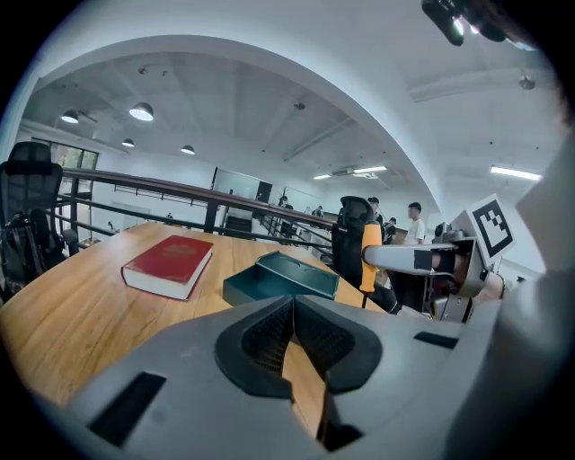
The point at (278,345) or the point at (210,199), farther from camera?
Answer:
The point at (210,199) is more distant.
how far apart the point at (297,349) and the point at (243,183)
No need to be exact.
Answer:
They're about 593cm apart.
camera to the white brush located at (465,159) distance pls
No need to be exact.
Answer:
I don't see any white brush in this image.
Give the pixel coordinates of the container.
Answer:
(280,277)
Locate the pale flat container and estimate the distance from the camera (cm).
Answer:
I can't see the pale flat container here.
